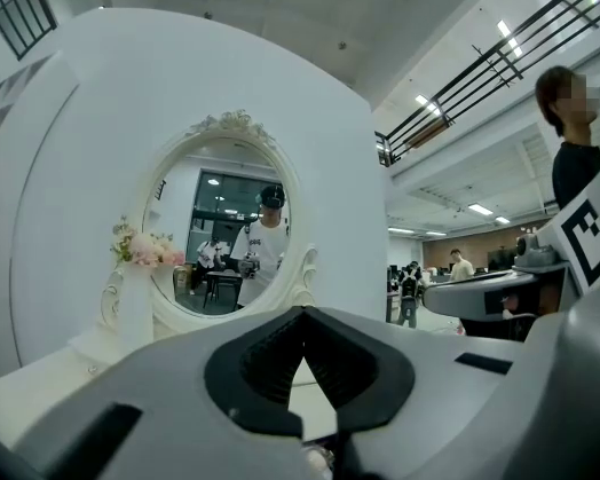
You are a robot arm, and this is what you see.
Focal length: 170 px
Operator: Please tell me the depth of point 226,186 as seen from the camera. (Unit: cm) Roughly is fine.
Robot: 56 centimeters
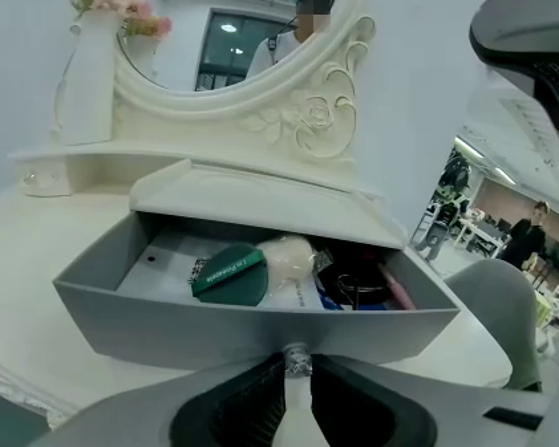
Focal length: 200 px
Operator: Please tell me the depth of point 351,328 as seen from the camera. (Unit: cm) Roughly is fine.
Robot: 10 centimeters
